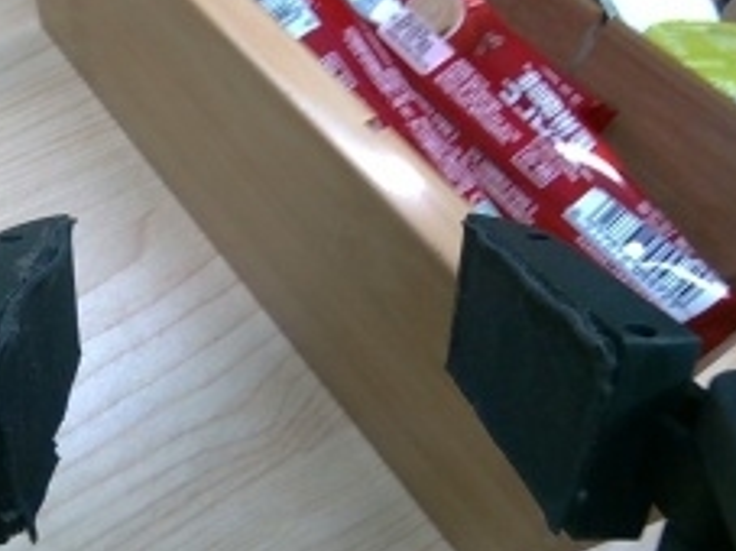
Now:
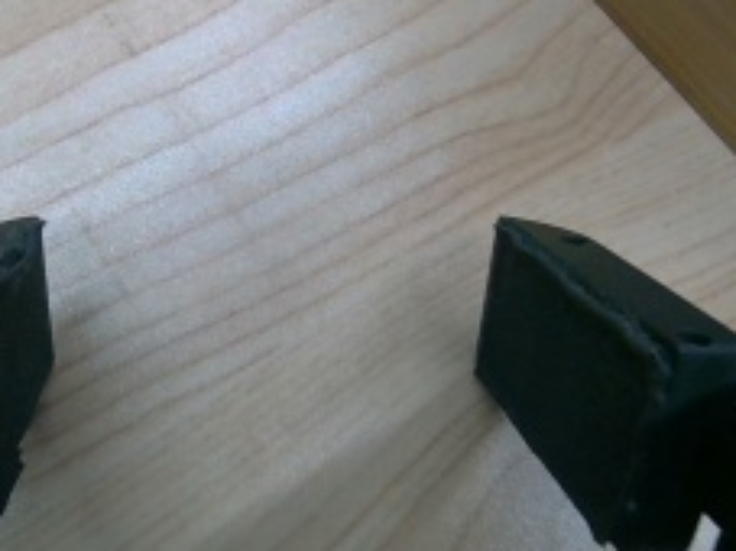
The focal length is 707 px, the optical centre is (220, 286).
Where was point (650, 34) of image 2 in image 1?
[325, 377]
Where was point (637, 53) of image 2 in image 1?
[323, 386]
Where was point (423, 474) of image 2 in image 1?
out of view
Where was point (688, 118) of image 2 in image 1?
[354, 433]
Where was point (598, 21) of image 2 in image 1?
[299, 364]
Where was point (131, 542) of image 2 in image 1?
out of view
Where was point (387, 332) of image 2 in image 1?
out of view
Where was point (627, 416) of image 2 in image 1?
on the gripper
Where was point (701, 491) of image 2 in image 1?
on the gripper
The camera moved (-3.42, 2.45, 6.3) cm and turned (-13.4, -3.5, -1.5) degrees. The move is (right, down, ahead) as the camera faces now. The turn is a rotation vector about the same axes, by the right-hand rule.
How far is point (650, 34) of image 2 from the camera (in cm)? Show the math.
In image 1: (325, 377)
Lens distortion: small
Corrected for the turn = (325, 377) rotated by (13.4, 3.5, 1.5) degrees = (369, 214)
Disparity in x = 369 - 650 = -281 px
Pixels from centre = 369 - 220 = 149 px
Depth = (focal length * move right - pixels from centre * move ahead) / disparity = (707 * (-3.42) - 149 * 6.3) / (-281) = (-2417.94 - 938.7) / (-281) = -3356.64 / (-281) = 11.9 cm
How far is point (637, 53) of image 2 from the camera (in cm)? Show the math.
In image 1: (323, 386)
Lens distortion: small
Corrected for the turn = (323, 386) rotated by (13.4, 3.5, 1.5) degrees = (366, 223)
Disparity in x = 366 - 637 = -271 px
Pixels from centre = 366 - 220 = 146 px
Depth = (focal length * move right - pixels from centre * move ahead) / disparity = (707 * (-3.42) - 146 * 6.3) / (-271) = (-2417.94 - 919.8) / (-271) = -3337.74 / (-271) = 12.3 cm
